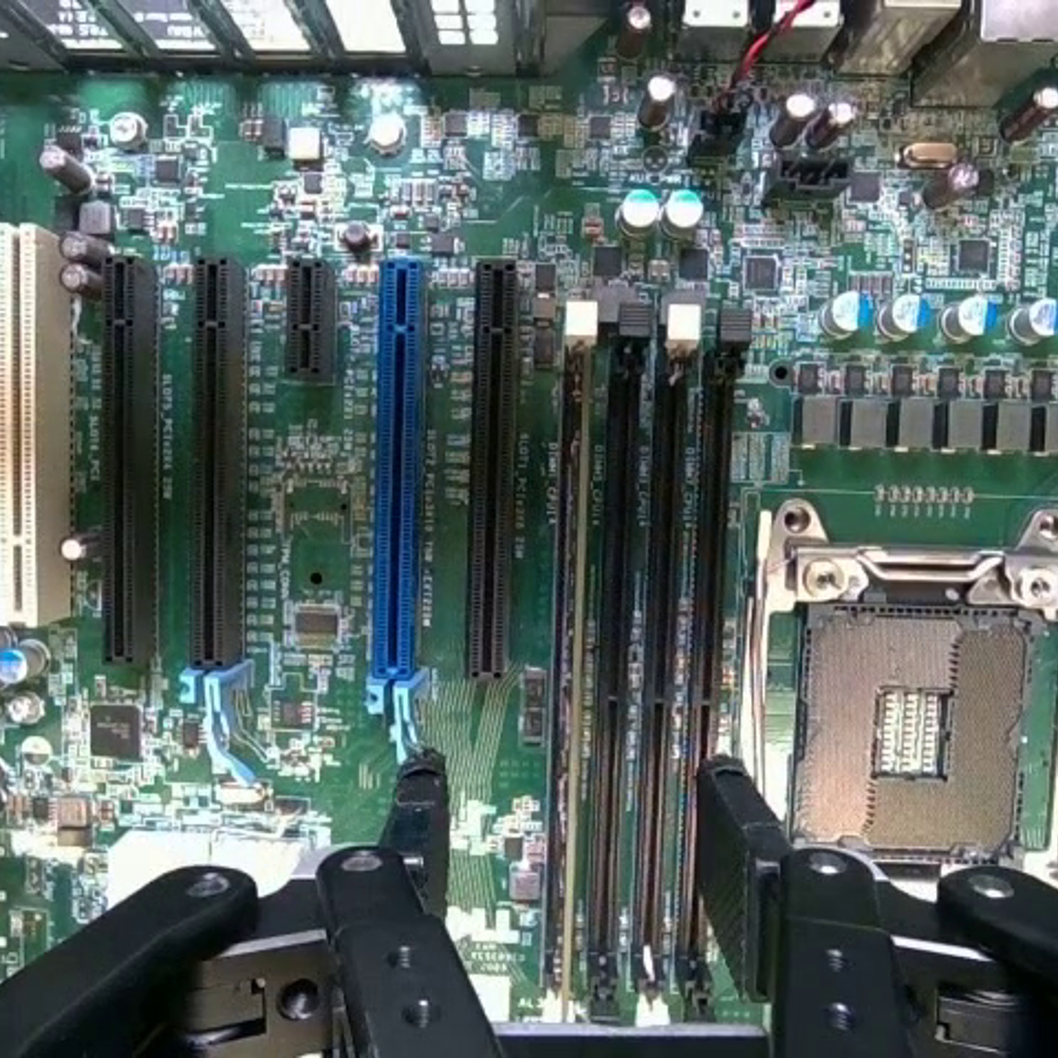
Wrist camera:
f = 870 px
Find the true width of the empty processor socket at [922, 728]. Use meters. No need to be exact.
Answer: approx. 0.05 meters
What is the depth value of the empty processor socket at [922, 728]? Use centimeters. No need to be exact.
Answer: approx. 19 centimeters
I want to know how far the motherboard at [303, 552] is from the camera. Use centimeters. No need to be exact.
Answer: approx. 20 centimeters
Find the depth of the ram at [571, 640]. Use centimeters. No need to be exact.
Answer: approx. 20 centimeters
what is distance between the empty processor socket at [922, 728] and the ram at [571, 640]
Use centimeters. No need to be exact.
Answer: approx. 8 centimeters
